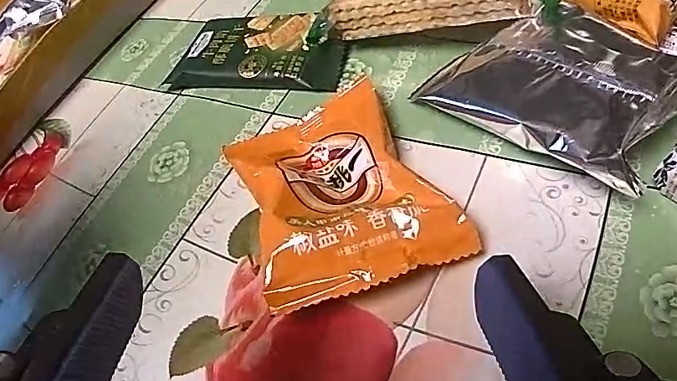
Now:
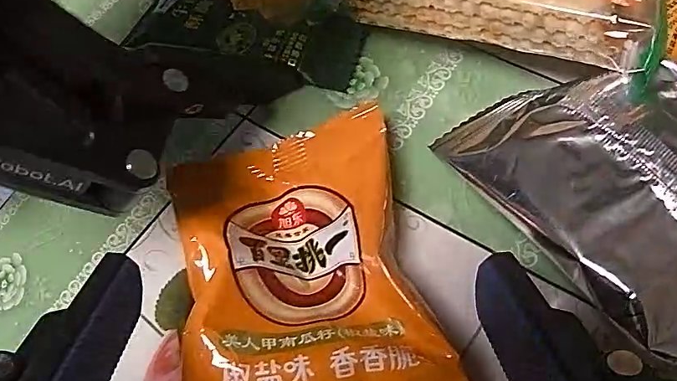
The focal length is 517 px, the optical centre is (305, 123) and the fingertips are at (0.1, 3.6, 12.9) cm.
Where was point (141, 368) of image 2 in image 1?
[222, 289]
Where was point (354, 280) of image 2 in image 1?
[373, 179]
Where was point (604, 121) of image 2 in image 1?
[521, 45]
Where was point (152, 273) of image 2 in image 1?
[220, 224]
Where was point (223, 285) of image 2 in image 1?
[283, 193]
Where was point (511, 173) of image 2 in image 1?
[465, 90]
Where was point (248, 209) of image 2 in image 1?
[288, 159]
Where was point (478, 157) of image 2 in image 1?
[441, 90]
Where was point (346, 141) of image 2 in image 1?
[348, 102]
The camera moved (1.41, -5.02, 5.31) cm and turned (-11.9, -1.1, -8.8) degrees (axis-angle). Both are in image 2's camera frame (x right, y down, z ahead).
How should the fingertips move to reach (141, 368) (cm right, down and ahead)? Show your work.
In image 1: (222, 289)
Lens distortion: too large to triangulate
Estimated depth ≈ 12.5 cm
Right of the camera ≈ -4.5 cm
Down from the camera ≈ 6.7 cm
From the fingertips = (right, down, depth) − fingertips = (-4.5, 6.7, 12.5) − (0.1, 3.6, 12.9) = (-4.6, 3.1, -0.4) cm
Between the fingers? no
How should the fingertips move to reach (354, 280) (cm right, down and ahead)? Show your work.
In image 1: (373, 179)
Lens distortion: small
Without the rotation = (373, 179) rotated by (11.9, 1.1, 8.8) degrees = (382, 82)
Disparity in y = 82 − 280 = -198 px
Pixels from centre = 82 − 123 = -41 px
Depth = (focal length × move down − pixels from centre × move ahead) ÷ disparity = (517 × (-5.02) − (-41) × 5.31) ÷ (-198) = (-2595.34 − (-217.71)) ÷ (-198) = -2377.63 ÷ (-198) = 12.0 cm
Right of the camera ≈ 1.2 cm
Down from the camera ≈ 3.8 cm
From the fingertips = (right, down, depth) − fingertips = (1.2, 3.8, 12.0) − (0.1, 3.6, 12.9) = (1.1, 0.2, -0.9) cm
Between the fingers? yes
